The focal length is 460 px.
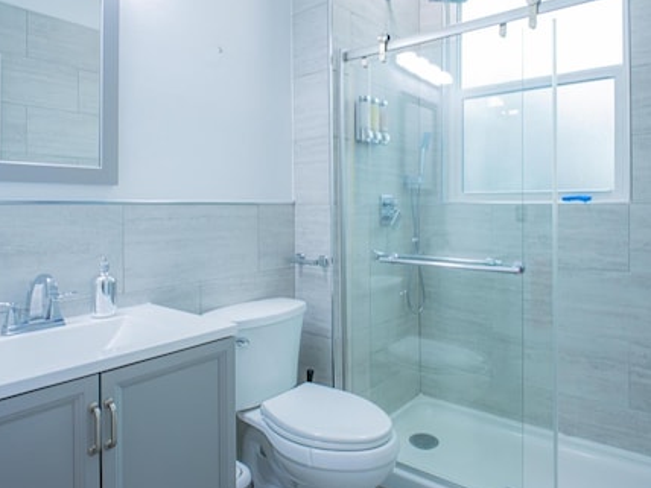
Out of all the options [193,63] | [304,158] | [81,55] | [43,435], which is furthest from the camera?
[304,158]

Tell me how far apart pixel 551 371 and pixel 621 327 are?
0.50 metres

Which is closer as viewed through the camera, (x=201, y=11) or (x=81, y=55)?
(x=81, y=55)

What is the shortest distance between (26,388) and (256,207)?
1184mm

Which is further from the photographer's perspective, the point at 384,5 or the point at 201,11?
the point at 384,5

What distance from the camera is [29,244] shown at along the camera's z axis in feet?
4.42

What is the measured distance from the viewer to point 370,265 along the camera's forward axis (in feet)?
7.30

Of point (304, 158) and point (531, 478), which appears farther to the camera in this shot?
point (304, 158)

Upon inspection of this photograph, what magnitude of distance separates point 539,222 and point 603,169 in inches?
23.8

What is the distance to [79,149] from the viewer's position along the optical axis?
4.73 feet

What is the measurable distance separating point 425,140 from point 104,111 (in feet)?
4.49

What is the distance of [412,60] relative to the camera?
203 centimetres

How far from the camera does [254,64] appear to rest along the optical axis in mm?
1983

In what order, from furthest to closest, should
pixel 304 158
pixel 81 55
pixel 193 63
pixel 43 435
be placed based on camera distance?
pixel 304 158 > pixel 193 63 > pixel 81 55 > pixel 43 435

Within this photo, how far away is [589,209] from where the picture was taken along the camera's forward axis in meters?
2.11

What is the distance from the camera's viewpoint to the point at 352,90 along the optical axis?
2.10 m

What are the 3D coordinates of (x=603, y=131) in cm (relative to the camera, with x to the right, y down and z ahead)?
(131, -53, 212)

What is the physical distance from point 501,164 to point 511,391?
951 millimetres

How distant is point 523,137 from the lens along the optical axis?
185cm

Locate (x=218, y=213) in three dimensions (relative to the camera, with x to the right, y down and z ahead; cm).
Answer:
(-43, -13, 185)

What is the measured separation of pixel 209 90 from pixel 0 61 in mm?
709

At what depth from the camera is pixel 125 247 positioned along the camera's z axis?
1.56 m

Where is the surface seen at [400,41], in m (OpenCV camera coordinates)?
(0.33, -0.90, 1.97)
